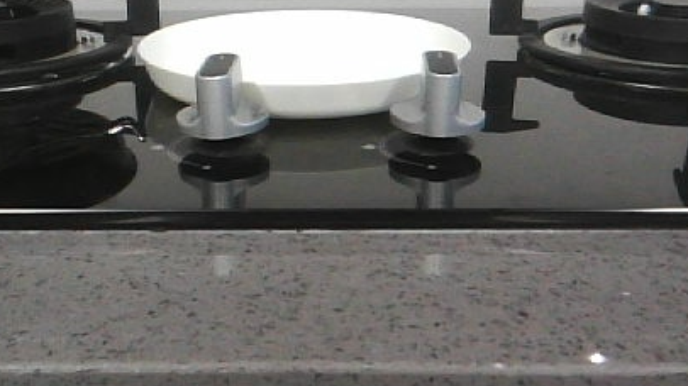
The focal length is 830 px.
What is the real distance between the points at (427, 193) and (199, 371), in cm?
15.7
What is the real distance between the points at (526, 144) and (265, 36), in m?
0.38
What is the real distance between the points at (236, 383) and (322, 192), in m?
0.63
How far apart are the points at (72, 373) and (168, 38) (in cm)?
31.0
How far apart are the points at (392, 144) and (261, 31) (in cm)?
18.0
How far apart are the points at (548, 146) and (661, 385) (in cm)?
63.0
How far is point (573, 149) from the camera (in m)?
0.83
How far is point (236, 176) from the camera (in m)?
0.36
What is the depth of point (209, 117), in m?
0.35
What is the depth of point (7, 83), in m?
0.46
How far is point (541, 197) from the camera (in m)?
0.85
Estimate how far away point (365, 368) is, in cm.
23.3
